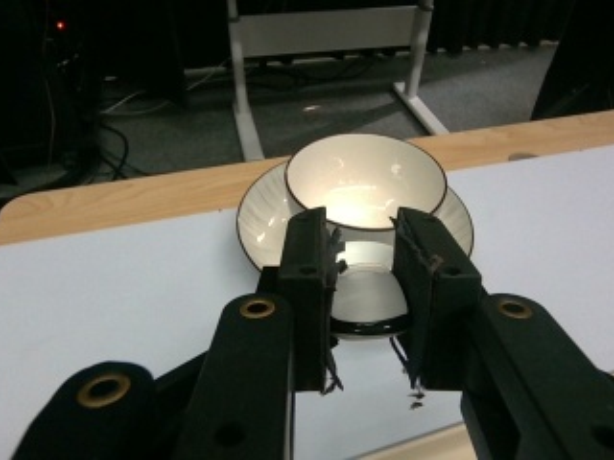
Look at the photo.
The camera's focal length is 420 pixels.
closest to cam between the spot at column 27, row 91 and the spot at column 398, row 173?
spot at column 398, row 173
Let me know the depth of the spot at column 561, row 161. In metres, please. Roughly is fine.
0.43
Would you say the spot at column 486, row 110 sits under 1 meter away from the camera? Reply YES or NO.
NO
Estimate how far from the lens the spot at column 290, row 186 is. In metres, please. Roughly is fine.
0.29
How far does the spot at column 29, row 230 lie from the point of view of this shot in metres? Roughly is fine.
0.38
Let me know the depth of the spot at column 467, row 298. In metres, please. Roughly is fine.
0.08
